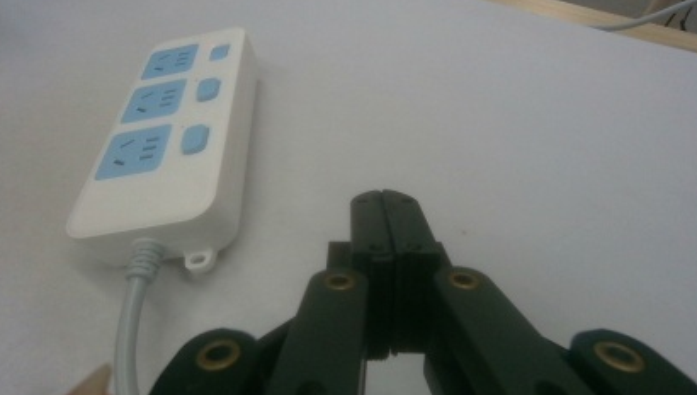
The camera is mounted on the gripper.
Relative to the camera, the surface at 432,285 sits at a depth of 7.4 cm.
Relative to the camera, the surface at 26,237 sits at a depth of 19.4 cm.
Relative to the camera, the power strip at 162,133 sits at a depth of 19.2 cm.
